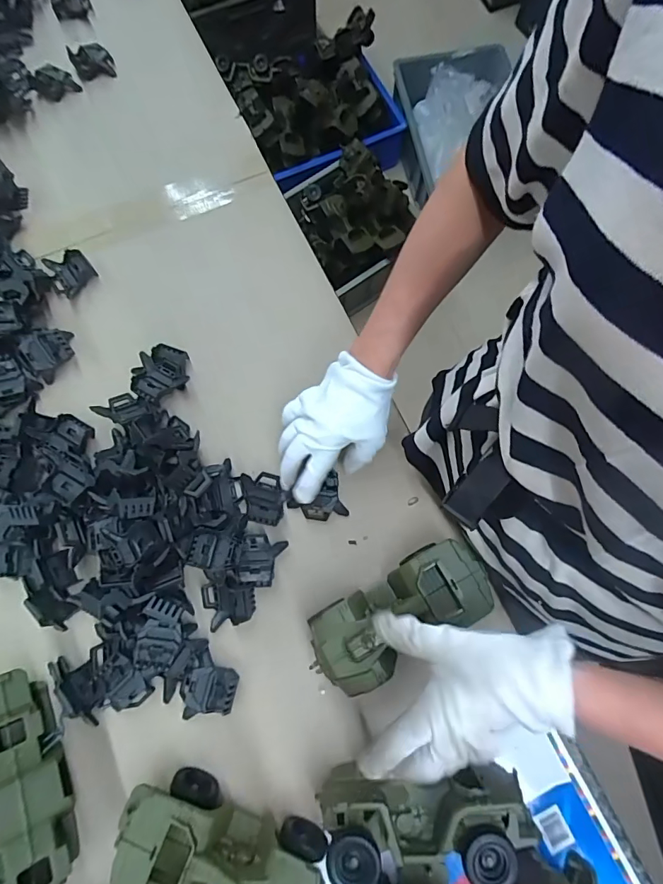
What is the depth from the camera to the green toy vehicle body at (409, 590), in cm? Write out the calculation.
Opposite edges: (316, 671), (483, 567)
True span across the view ≈ 19.7 cm
Span in the image = √((483 - 316)² + (671 - 567)²) = 197 px
Focal length ≈ 440 px
Depth = focal length · true span / span in the image = 440 · 19.7 / 197 = 44.0 cm
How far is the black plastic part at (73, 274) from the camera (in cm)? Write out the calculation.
Opposite edges: (65, 250), (84, 289)
True span across the view ≈ 5.7 cm
Span in the image = √((84 - 65)² + (289 - 250)²) = 43 px
Depth = focal length · true span / span in the image = 440 · 5.7 / 43 = 58.3 cm
